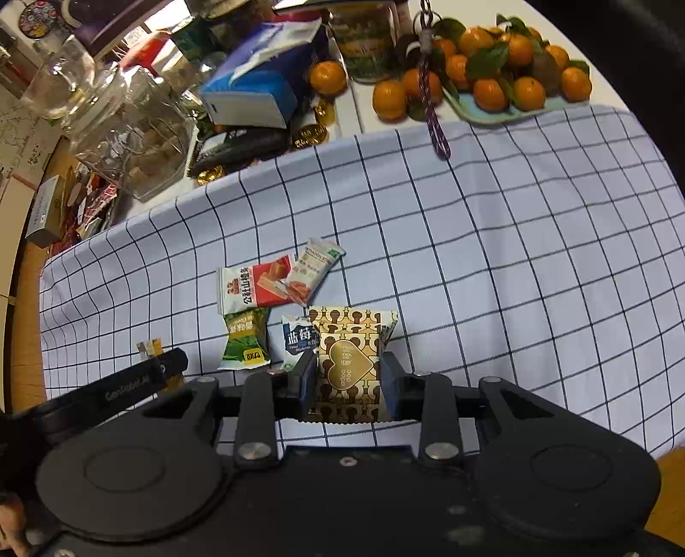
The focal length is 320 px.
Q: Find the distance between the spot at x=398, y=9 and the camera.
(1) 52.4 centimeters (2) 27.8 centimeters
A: (2)
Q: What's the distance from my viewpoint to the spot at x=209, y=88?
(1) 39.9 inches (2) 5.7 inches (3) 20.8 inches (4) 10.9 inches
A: (4)
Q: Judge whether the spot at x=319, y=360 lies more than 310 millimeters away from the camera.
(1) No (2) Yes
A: (1)
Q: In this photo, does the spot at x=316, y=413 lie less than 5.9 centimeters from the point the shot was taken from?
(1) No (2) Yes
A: (1)
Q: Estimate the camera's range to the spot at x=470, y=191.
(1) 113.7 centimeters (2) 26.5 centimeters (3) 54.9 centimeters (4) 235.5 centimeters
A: (2)
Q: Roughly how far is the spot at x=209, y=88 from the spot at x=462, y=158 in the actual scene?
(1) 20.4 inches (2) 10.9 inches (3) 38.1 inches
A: (2)
